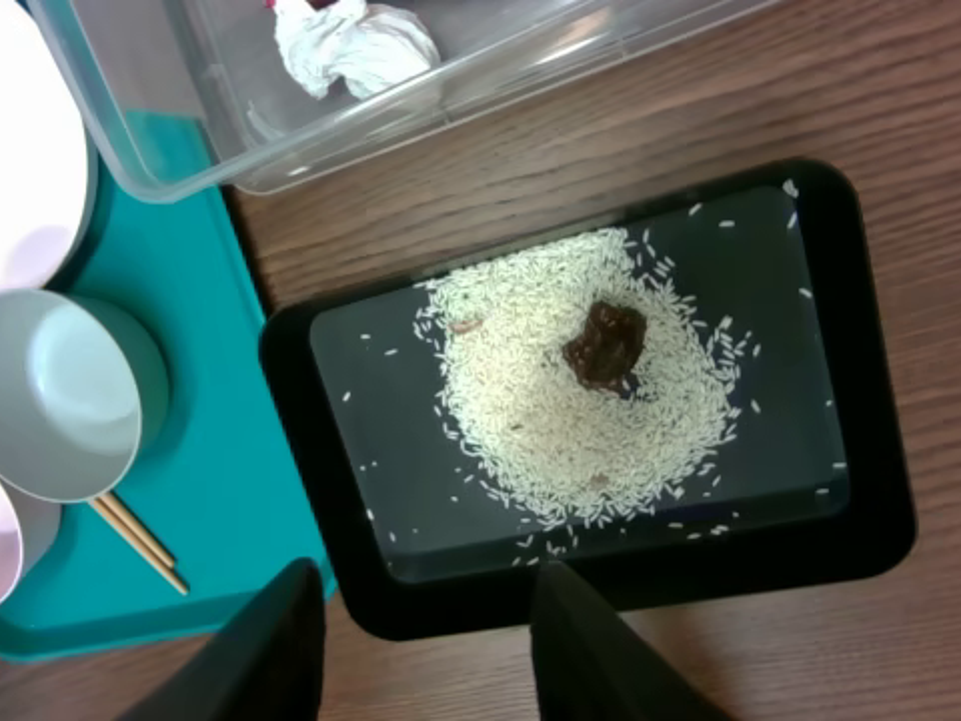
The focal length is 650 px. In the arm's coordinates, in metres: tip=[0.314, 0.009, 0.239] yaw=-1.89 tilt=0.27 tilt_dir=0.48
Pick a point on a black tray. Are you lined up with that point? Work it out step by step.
Black tray: at (873, 541)
Where the gripper would land: (522, 315)
Offset right in the image ≈ 0.165 m
Offset up in the image ≈ -0.094 m
Image right, in the arm's axes = (cos(yaw), sin(yaw)) = (cos(-1.89), sin(-1.89)) = (-0.314, -0.949)
Image up, in the arm's axes = (-sin(yaw), cos(yaw)) = (0.949, -0.314)
Move = offset right × image right + offset up × image up = 0.165 × (-0.314, -0.949) + (-0.094) × (0.949, -0.314) = (-0.141, -0.127) m
Goal = tip + move = (0.314, 0.009) + (-0.141, -0.127) = (0.173, -0.118) m
Length of the move = √((-0.141)² + (-0.127)²) = 0.190 m
Lined up (within 0.02 m)? 0.190 ≥ 0.02, so no
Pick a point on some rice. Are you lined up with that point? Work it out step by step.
Rice: at (579, 401)
Where the gripper would land: (522, 315)
Offset right in the image ≈ 0.030 m
Offset up in the image ≈ -0.043 m
Image right, in the arm's axes = (cos(yaw), sin(yaw)) = (cos(-1.89), sin(-1.89)) = (-0.314, -0.949)
Image up, in the arm's axes = (-sin(yaw), cos(yaw)) = (0.949, -0.314)
Move = offset right × image right + offset up × image up = 0.030 × (-0.314, -0.949) + (-0.043) × (0.949, -0.314) = (-0.050, -0.015) m
Goal = tip + move = (0.314, 0.009) + (-0.050, -0.015) = (0.264, -0.006) m
Length of the move = √((-0.050)² + (-0.015)²) = 0.052 m
Lined up (within 0.02 m)? 0.052 ≥ 0.02, so no
